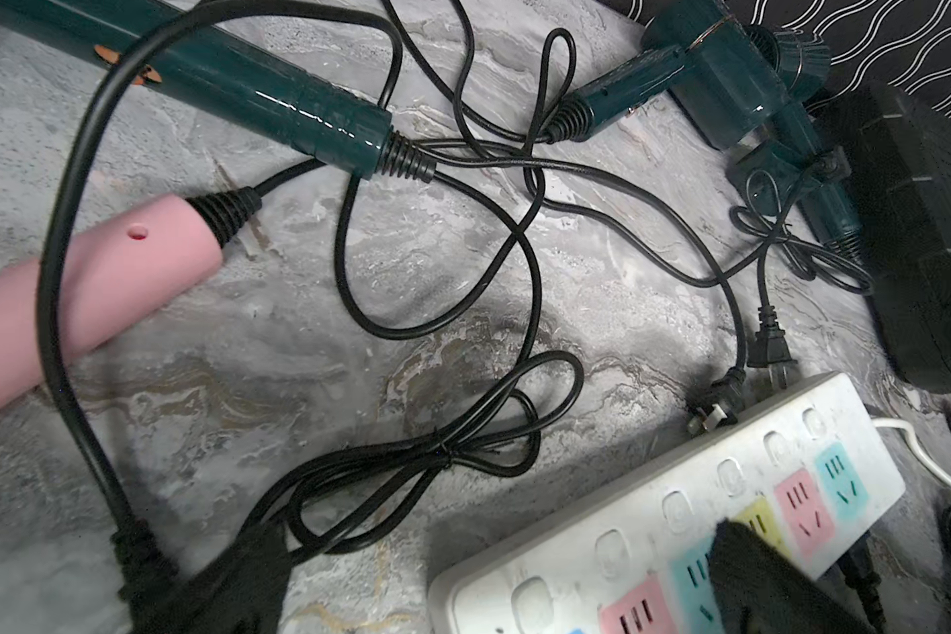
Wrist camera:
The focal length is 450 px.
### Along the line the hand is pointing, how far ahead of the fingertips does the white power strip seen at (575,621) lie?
about 3.9 cm

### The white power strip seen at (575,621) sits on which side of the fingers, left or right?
right

